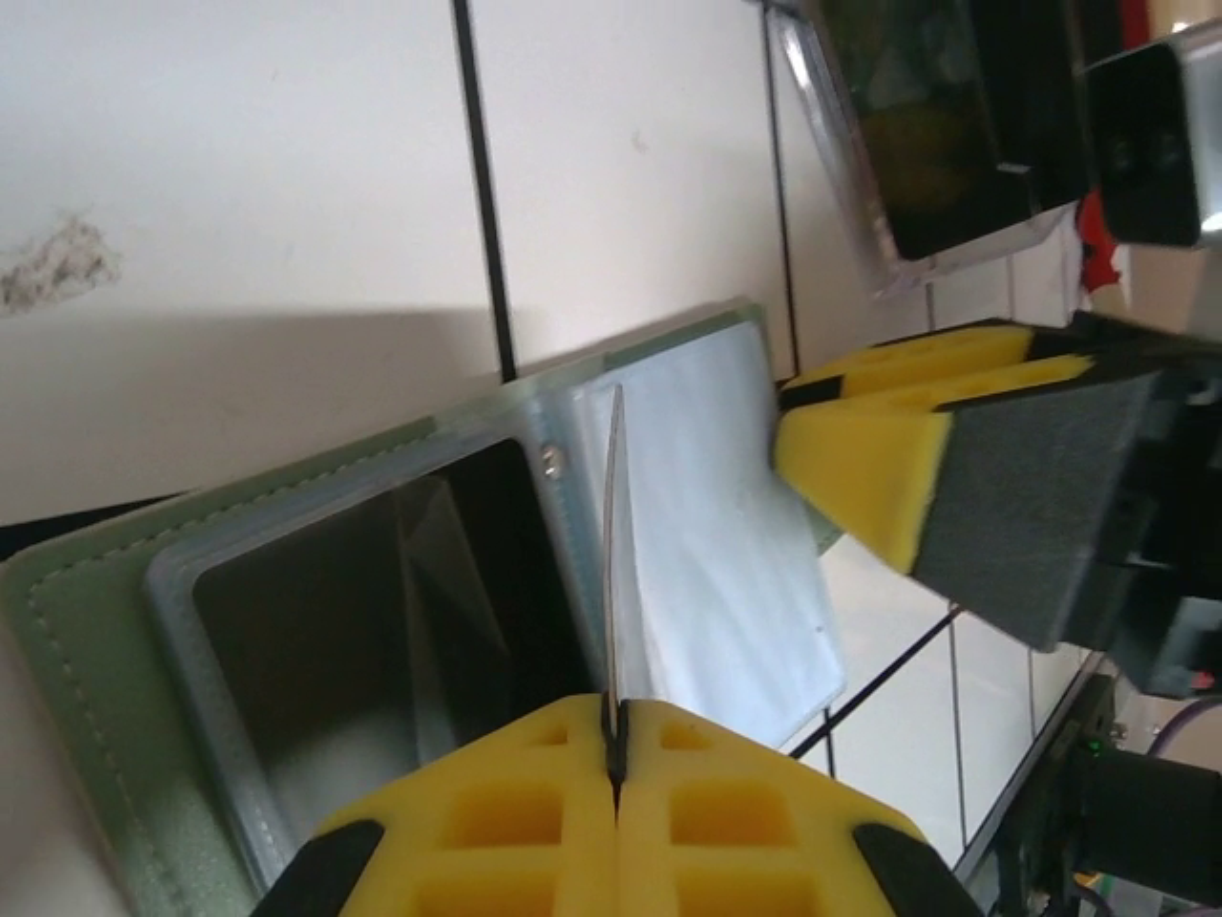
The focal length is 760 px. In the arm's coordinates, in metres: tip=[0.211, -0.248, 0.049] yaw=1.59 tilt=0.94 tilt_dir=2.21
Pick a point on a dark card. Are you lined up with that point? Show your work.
Dark card: at (363, 631)
Where the gripper would land if lowered straight down: (436, 682)
Error right in the image ≈ -0.013 m
Error up in the image ≈ 0.009 m
Image right, in the arm's axes = (cos(yaw), sin(yaw)) = (cos(1.59), sin(1.59)) = (-0.019, 1.000)
Image up, in the arm's axes = (-sin(yaw), cos(yaw)) = (-1.000, -0.019)
Move = error right × image right + error up × image up = -0.013 × (-0.019, 1.000) + 0.009 × (-1.000, -0.019) = (-0.009, -0.013) m
New position = tip + move = (0.211, -0.248) + (-0.009, -0.013) = (0.202, -0.261) m
Length of the move = √((-0.009)² + (-0.013)²) = 0.016 m
Lined up (within 0.02 m)? 0.016 < 0.02, so yes
